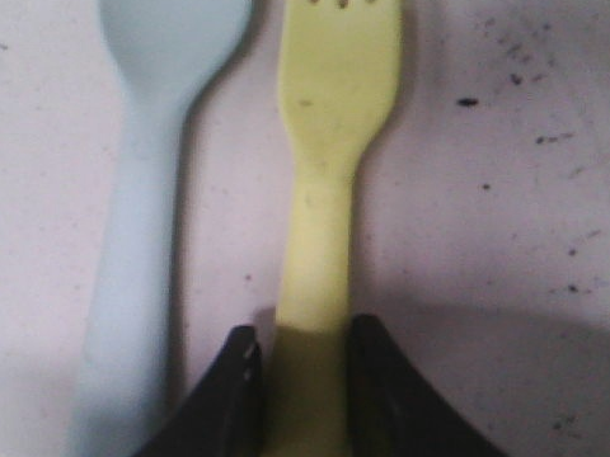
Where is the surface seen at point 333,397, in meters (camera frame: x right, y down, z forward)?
(0.005, 0.028, 0.104)

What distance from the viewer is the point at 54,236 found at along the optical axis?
128 mm

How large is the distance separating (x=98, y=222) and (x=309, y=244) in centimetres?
4.6

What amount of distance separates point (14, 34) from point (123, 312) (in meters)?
0.064

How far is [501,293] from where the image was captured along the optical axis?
4.80 inches

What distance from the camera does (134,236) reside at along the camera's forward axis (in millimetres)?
124

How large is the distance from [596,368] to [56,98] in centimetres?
11.9

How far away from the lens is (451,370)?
0.399 ft

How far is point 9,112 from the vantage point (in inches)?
5.13

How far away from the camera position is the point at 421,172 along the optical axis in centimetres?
12.2

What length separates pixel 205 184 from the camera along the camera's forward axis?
12.7 cm

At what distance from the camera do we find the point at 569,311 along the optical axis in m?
0.120

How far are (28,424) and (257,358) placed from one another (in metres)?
0.056

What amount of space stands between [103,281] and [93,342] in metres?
0.012

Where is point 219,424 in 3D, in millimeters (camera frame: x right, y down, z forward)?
(-11, 25, 81)

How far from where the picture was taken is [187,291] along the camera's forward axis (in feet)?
0.414

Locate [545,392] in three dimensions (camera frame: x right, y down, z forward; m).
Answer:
(0.045, 0.031, 0.120)
